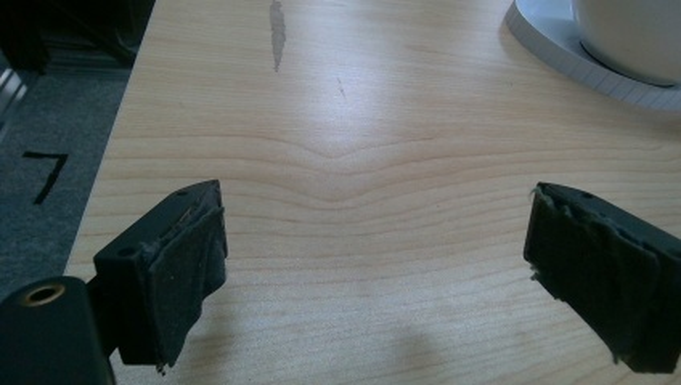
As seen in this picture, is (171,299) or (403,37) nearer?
(171,299)

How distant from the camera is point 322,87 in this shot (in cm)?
19.2

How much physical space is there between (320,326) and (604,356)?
0.101m

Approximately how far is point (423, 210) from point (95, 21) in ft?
5.247

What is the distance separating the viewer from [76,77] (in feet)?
4.003

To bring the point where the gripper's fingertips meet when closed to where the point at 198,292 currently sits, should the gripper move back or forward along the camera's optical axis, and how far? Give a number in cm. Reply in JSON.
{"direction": "back", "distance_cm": 3.5}

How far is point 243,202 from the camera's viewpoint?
0.440ft

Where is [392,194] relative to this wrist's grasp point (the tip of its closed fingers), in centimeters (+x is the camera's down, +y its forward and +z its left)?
(-0.7, 3.8, -1.3)

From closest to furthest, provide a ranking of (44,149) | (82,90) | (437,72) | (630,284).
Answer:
(630,284), (437,72), (44,149), (82,90)

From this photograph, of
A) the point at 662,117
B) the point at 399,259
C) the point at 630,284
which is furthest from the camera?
the point at 662,117

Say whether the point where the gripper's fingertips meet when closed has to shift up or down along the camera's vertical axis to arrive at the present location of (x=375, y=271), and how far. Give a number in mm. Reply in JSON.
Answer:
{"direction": "down", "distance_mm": 21}

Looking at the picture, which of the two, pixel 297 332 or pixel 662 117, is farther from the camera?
pixel 662 117

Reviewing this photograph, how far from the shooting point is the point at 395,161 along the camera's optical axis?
6.50 inches

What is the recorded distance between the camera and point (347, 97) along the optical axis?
19.0cm

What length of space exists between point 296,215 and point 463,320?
7.1 cm

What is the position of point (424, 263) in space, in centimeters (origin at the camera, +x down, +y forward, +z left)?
(2.7, 13.2, -3.2)

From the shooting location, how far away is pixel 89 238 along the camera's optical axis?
0.114m

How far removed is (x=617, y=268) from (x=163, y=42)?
219 millimetres

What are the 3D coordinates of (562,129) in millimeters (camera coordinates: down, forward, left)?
(-39, 212, -136)

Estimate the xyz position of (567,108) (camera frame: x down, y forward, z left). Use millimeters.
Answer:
(-56, 229, -150)

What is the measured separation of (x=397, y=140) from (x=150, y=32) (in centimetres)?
15.1

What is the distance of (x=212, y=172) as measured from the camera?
0.141 meters

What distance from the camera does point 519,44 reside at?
0.925ft

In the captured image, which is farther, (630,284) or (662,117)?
(662,117)

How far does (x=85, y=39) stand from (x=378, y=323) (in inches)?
66.32

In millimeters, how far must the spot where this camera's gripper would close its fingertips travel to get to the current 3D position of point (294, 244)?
32

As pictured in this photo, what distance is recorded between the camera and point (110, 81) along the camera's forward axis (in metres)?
1.238
